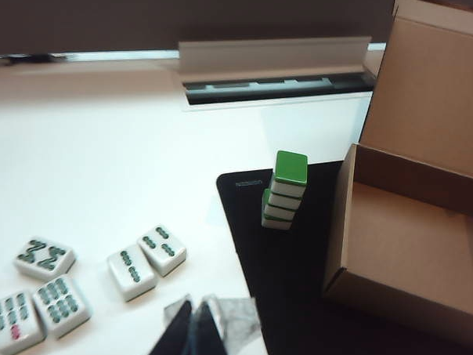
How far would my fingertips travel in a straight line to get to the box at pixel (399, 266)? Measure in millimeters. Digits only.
368

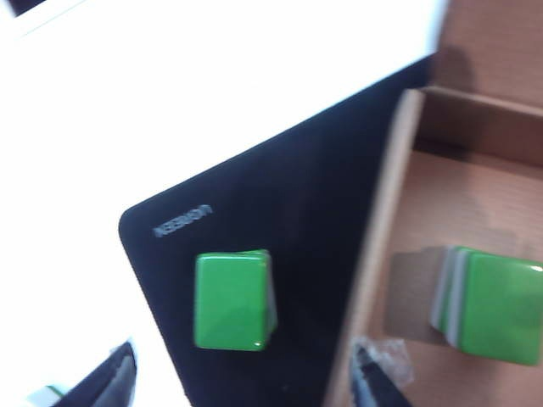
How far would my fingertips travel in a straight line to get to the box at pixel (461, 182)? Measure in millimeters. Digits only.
168

